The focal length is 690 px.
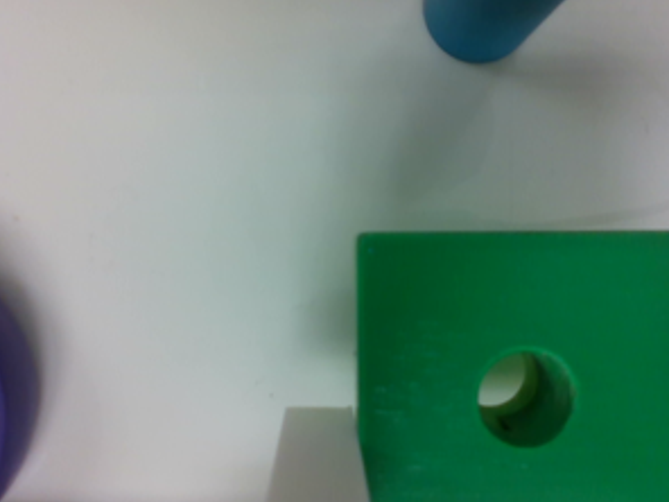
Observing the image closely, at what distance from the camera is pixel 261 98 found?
0.175m

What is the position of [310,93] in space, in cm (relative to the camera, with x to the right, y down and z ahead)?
(-0.6, -4.0, 17.5)

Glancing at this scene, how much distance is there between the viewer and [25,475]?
7.05 inches

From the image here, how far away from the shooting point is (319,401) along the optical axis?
0.179 m

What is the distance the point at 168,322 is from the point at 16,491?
5.8cm

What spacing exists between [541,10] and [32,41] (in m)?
0.122

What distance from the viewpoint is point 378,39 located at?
0.175 metres

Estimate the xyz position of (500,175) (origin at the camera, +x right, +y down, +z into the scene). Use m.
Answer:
(0.042, -0.019, 0.176)

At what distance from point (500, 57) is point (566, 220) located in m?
0.044

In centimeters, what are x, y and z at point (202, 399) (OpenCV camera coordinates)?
(-3.4, 3.8, 17.9)

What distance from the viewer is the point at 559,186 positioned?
0.176m

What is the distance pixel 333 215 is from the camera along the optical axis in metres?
0.177

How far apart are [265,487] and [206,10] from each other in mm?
122

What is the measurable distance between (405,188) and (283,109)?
0.037 metres

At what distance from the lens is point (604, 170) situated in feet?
0.578

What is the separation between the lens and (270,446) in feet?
0.588

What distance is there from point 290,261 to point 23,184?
70 mm

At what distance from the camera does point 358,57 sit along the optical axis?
175 mm
